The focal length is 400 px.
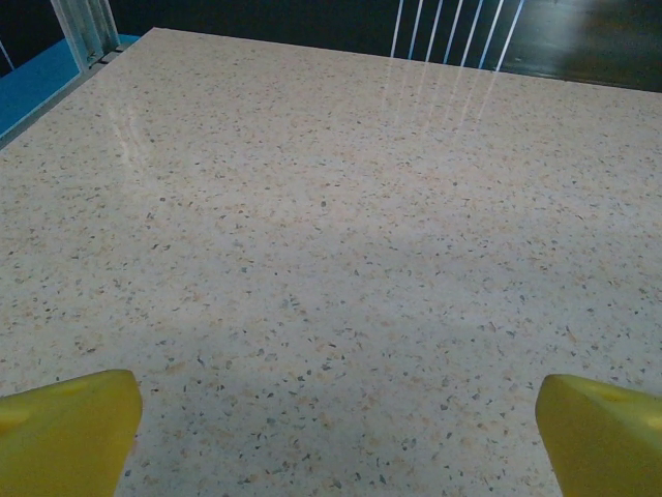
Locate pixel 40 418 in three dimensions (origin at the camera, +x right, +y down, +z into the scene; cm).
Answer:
(-5.0, 2.9, 6.8)

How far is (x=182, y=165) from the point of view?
0.892 feet

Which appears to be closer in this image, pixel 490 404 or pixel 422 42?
pixel 490 404

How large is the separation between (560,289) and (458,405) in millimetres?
98

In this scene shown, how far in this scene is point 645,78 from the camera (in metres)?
0.40

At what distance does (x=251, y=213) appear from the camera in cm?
24.4

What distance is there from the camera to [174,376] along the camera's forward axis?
172 mm

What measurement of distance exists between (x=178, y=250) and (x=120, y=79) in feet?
0.72

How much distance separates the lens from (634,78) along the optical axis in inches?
15.93

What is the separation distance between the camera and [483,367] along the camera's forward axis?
0.609 ft

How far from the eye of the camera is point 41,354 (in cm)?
17.4

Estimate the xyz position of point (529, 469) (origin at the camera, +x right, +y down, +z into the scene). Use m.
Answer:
(0.078, 0.087, 0.157)

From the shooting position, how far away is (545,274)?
0.23 meters

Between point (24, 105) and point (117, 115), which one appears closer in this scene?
point (117, 115)

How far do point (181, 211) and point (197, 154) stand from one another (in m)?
0.06

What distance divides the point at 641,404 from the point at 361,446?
0.355 feet

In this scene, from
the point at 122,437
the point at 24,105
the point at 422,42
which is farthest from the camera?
the point at 422,42

